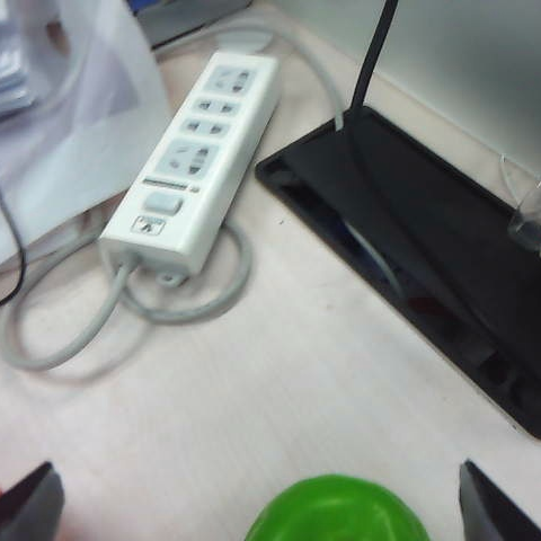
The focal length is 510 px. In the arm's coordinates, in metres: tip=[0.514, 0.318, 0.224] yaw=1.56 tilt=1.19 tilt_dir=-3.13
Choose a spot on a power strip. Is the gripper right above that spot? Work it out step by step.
Power strip: at (193, 158)
Going straight down, the gripper lands: below the picture
Error right in the picture: about -0.079 m
Error up in the picture: about 0.232 m
Picture right, in the arm's axes = (cos(yaw), sin(yaw)) = (cos(1.56), sin(1.56)) = (0.011, 1.000)
Picture up, in the arm's axes = (-sin(yaw), cos(yaw)) = (-1.000, 0.011)
Move = error right * picture right + error up * picture up = -0.079 * (0.011, 1.000) + 0.232 * (-1.000, 0.011) = (-0.233, -0.076) m
New position = tip + move = (0.514, 0.318) + (-0.233, -0.076) = (0.281, 0.242) m
Distance to move = sqrt((-0.233)^2 + (-0.076)^2) = 0.245 m
Lined up (within 0.02 m)? 0.245 >= 0.02, so no
